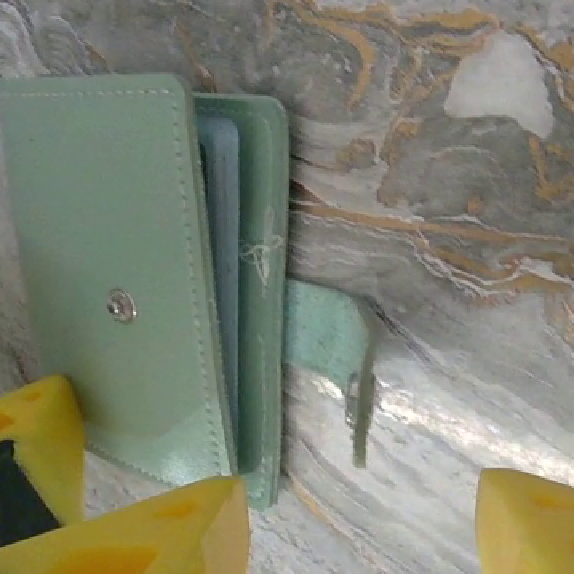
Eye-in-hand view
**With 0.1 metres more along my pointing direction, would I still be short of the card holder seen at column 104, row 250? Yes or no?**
No

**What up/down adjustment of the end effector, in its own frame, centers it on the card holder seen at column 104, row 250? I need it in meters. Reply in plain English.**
The up/down offset of the card holder seen at column 104, row 250 from the tool axis, in the gripper's frame, is 0.011 metres up.

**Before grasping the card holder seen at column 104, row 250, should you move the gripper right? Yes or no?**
No

